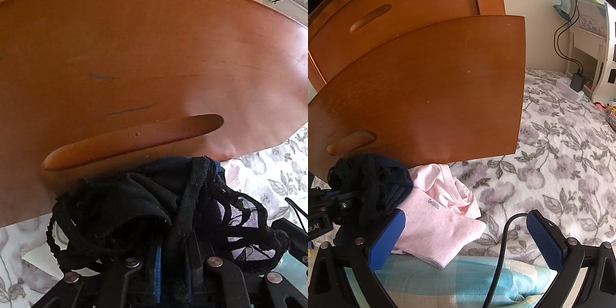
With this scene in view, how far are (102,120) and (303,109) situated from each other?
0.166 m

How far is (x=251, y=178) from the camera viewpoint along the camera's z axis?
32.1 cm

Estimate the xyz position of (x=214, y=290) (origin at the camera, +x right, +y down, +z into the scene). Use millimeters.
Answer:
(23, 53, 58)

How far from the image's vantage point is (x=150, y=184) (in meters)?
0.109

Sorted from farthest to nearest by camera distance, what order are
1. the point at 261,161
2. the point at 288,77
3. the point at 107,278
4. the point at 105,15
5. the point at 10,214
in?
the point at 261,161 → the point at 10,214 → the point at 288,77 → the point at 107,278 → the point at 105,15

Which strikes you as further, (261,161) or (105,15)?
(261,161)

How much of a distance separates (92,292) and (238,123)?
12.4 centimetres

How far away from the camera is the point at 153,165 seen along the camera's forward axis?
11.9 cm

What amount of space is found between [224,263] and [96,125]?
77mm

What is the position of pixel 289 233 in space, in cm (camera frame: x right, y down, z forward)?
(9.1, 5.2, 9.9)

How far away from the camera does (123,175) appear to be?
113 millimetres

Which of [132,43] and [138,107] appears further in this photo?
[138,107]

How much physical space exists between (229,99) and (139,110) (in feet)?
0.152

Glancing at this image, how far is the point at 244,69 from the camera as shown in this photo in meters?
0.072

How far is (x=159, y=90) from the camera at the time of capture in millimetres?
70

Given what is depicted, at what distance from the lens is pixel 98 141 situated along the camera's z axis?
0.087m

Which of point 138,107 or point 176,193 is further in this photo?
point 176,193

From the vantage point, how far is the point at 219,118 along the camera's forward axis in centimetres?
10.5

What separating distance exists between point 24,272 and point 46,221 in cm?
9.1

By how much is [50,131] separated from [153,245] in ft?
0.218

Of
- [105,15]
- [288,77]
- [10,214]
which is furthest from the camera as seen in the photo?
[10,214]

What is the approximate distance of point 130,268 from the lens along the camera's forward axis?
0.228 feet

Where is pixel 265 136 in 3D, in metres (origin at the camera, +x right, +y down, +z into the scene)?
(0.103, -0.019, 0.161)
